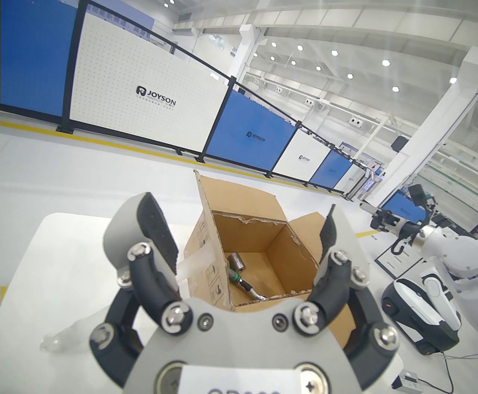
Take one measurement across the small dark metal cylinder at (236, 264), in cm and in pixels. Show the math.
True size ≈ 6.2 cm
Edge pixels: (230, 253), (240, 272)
Apparent size = √((240 − 230)² + (272 − 253)²) = 21 px
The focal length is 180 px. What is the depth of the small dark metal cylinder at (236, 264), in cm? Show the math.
Distance from the camera = focal length × true size ÷ apparent size = 180 × 6.2 ÷ 21 = 53.1 cm
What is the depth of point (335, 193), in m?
5.325
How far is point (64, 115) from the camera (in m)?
1.610
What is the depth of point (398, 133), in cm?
663.9
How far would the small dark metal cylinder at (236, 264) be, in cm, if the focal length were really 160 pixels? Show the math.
Distance from the camera = focal length × true size ÷ apparent size = 160 × 6.2 ÷ 21 = 47.2 cm
